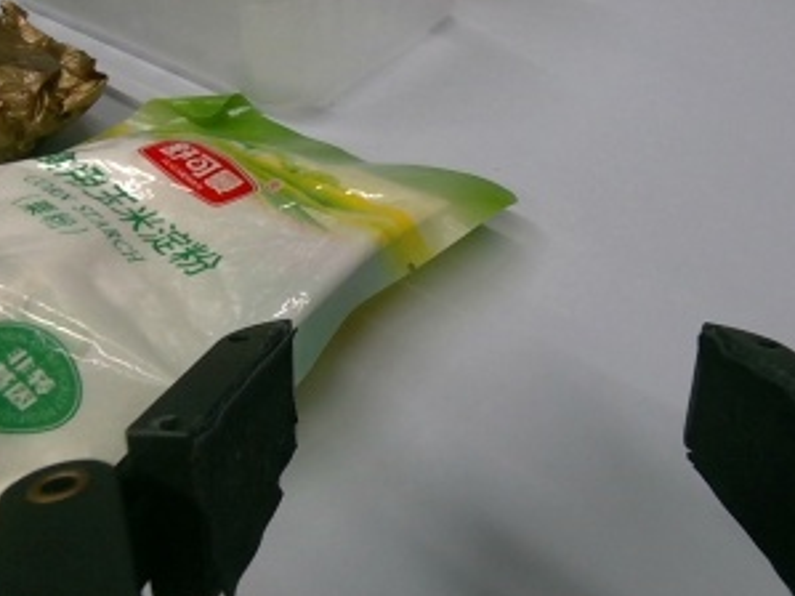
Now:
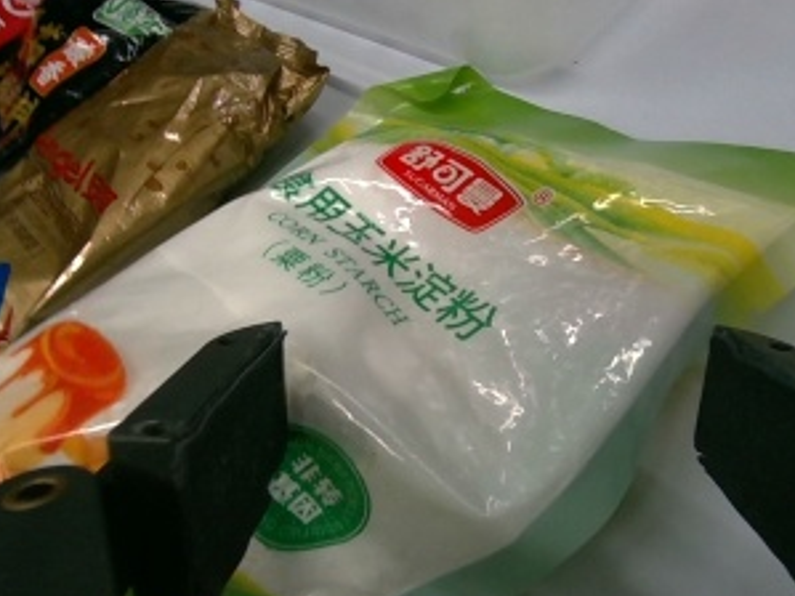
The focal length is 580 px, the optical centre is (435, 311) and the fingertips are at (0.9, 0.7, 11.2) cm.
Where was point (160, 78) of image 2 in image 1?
out of view
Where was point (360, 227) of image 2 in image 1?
[114, 195]
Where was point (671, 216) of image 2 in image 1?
[360, 199]
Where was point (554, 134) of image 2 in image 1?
[300, 149]
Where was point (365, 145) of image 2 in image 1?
[132, 139]
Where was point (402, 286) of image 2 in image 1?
[144, 237]
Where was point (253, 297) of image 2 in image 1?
out of view
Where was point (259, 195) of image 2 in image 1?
[20, 164]
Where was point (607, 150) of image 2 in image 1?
[334, 160]
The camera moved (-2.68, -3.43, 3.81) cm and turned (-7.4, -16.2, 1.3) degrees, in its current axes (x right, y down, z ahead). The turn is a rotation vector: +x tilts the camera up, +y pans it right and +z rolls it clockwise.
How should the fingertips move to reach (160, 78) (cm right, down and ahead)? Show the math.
In image 1: out of view, so can't triangulate
Estimated depth ≈ 19.0 cm
Right of the camera = (x - centre x) · depth / focal length = (160 - 435) · 19.0 / 580 = -9.0 cm
Down from the camera = (y - centre y) · depth / focal length = (78 - 311) · 19.0 / 580 = -7.6 cm
Offset = (right, down, depth) - fingertips = (-9.0, -7.6, 19.0) - (0.9, 0.7, 11.2) = (-9.9, -8.3, 7.8) cm
Would the fingertips close on that exact spot? no
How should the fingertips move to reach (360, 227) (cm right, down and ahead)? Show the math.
In image 1: (114, 195)
Lens distortion: small
Without the rotation = (114, 195) rotated by (7.4, 16.2, -1.3) degrees = (294, 136)
Disparity in y = 136 - 227 = -91 px
Pixels from centre = 136 - 311 = -175 px
Depth = (focal length · move down - pixels from centre · move ahead) / disparity = (580 · (-3.43) - (-175) · 3.81) / (-91) = (-1989.4 - (-666.75)) / (-91) = -1322.65 / (-91) = 14.5 cm
Right of the camera = (x - centre x) · depth / focal length = (360 - 435) · 14.5 / 580 = -1.9 cm
Down from the camera = (y - centre y) · depth / focal length = (227 - 311) · 14.5 / 580 = -2.1 cm
Offset = (right, down, depth) - fingertips = (-1.9, -2.1, 14.5) - (0.9, 0.7, 11.2) = (-2.8, -2.8, 3.3) cm
Would the fingertips close on that exact spot? no
